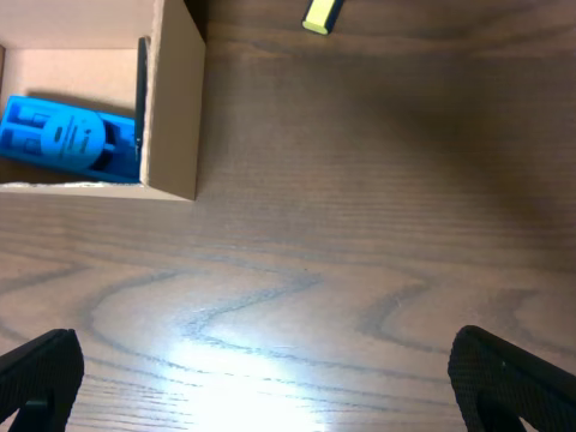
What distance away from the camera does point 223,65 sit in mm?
323

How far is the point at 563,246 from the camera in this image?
0.302m

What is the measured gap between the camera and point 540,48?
1.025ft

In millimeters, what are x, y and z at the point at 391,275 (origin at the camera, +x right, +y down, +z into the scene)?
(80, 46, 306)

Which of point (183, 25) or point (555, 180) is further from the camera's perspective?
point (555, 180)

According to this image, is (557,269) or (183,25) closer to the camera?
(183,25)

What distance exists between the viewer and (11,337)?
1.039ft

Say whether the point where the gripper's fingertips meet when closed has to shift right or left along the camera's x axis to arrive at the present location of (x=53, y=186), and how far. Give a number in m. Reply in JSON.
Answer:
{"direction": "left", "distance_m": 0.133}

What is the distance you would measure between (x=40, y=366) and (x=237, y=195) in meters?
0.243

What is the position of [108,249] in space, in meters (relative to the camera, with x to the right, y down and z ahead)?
(-0.151, 0.028, 0.317)

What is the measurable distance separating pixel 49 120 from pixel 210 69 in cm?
13.6

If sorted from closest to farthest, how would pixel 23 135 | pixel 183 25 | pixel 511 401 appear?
1. pixel 511 401
2. pixel 183 25
3. pixel 23 135

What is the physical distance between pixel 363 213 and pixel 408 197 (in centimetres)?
3.7

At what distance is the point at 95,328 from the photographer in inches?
12.36

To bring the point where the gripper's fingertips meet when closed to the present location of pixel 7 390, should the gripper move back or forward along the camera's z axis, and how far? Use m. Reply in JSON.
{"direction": "back", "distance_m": 0.026}

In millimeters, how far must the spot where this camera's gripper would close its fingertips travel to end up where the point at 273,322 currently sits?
219

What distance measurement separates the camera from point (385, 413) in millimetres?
300

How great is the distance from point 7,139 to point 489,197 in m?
0.385

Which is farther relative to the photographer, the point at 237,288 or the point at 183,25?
the point at 237,288

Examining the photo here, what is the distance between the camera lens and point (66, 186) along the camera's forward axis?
221 mm

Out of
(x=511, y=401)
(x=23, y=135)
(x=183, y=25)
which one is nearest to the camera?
(x=511, y=401)

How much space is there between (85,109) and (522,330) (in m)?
0.375

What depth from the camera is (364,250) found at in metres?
0.308

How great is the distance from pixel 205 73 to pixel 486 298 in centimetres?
28.5

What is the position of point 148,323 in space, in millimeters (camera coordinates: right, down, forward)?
(-115, 88, 312)

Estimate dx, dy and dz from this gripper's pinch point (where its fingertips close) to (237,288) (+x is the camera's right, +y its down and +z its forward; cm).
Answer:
(-3.5, 2.4, 21.6)

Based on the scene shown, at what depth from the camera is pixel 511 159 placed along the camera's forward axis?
0.308 m
